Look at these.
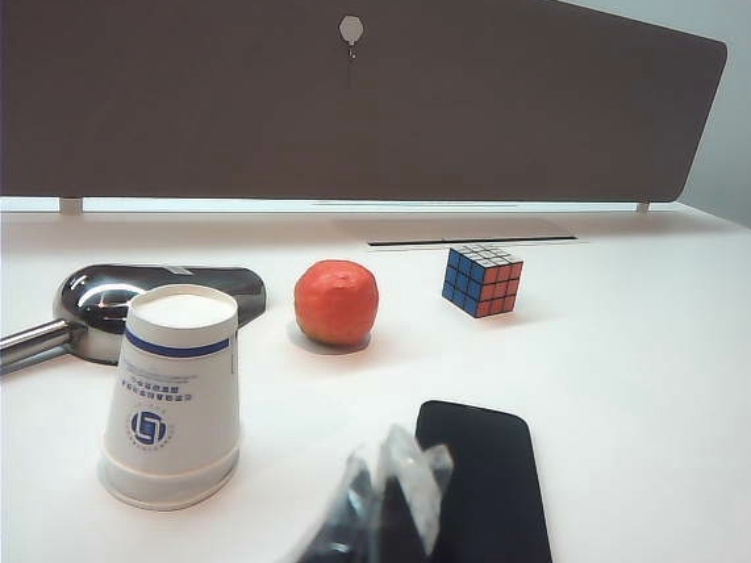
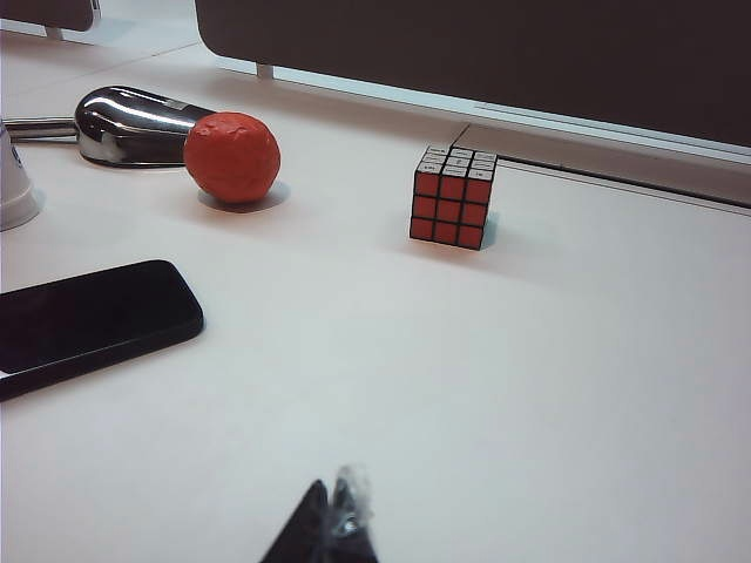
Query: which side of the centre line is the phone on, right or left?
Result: Left.
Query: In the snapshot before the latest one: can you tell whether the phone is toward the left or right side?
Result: Right.
